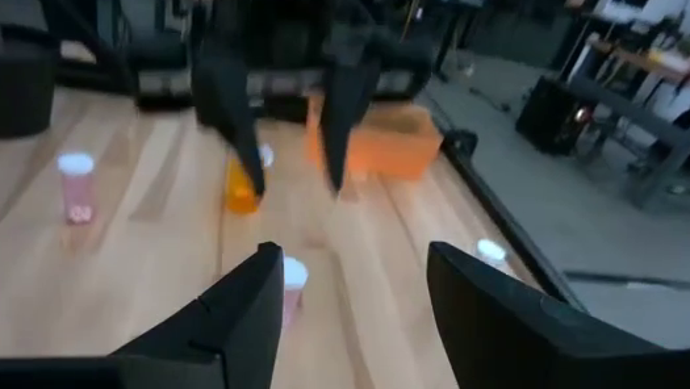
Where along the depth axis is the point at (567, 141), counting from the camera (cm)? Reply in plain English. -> In this image, the depth of the point at (567, 141) is roughly 332 cm.
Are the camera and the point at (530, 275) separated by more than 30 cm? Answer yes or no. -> Yes.
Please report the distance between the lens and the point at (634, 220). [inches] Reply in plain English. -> The range from the camera to the point at (634, 220) is 108 in.
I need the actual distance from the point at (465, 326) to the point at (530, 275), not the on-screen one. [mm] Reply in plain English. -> The point at (465, 326) and the point at (530, 275) sit about 450 mm from each other.
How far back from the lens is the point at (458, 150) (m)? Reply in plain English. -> The depth of the point at (458, 150) is 0.71 m.
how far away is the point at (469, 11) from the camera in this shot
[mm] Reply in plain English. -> In this image, the depth of the point at (469, 11) is roughly 4808 mm.
